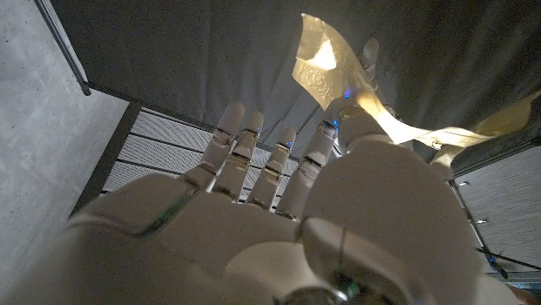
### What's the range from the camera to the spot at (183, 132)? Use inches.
54.7 in, roughly.

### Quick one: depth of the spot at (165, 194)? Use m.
It's about 0.061 m away.

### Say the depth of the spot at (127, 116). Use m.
I'd say 1.339 m.

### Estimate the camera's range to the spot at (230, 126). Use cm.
Approximately 14.5 cm.

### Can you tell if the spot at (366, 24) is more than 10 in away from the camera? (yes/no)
yes

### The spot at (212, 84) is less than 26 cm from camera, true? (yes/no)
no

